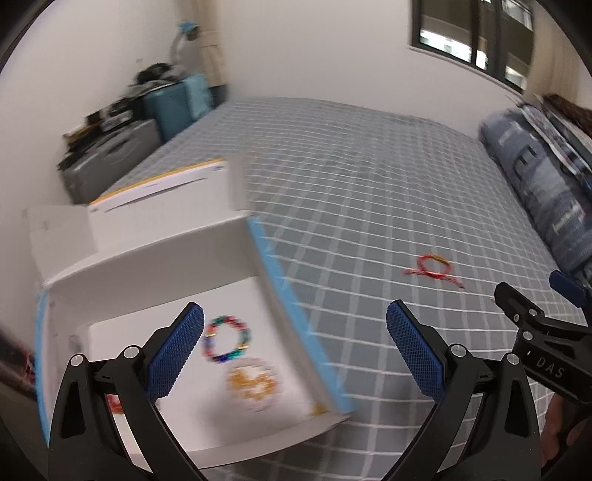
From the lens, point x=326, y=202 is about 0.487 m away.
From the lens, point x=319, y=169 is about 0.604 m away.
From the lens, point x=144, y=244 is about 0.219 m away.
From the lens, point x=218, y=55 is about 0.831 m away.
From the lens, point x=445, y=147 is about 0.739 m away.
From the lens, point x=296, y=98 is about 0.984 m away.
